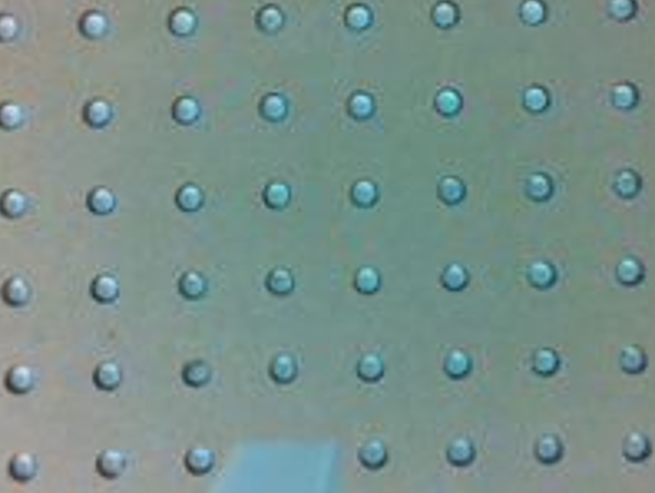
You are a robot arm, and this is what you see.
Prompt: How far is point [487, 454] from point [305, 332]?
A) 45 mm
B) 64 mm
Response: B) 64 mm

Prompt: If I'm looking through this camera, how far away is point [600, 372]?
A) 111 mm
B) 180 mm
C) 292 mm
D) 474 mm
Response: C) 292 mm

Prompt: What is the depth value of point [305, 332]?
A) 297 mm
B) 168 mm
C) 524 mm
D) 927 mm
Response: A) 297 mm

